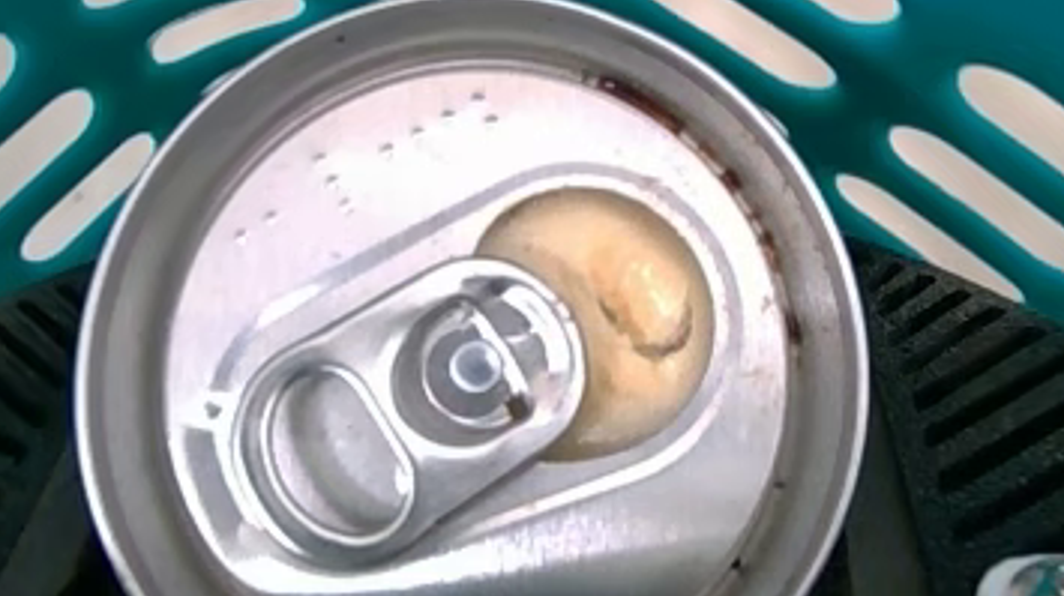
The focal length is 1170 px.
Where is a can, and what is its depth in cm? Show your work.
Pixel: (472, 375)
Edge pixels: (76, 387), (864, 387)
Size in the image = 864 − 76 = 788 px
True size ≈ 5.9 cm
Distance from the camera = focal length × true size / size in the image = 1170 × 5.9 / 788 = 8.8 cm
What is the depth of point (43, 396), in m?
0.095
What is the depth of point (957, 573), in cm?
8.0
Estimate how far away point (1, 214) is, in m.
0.139
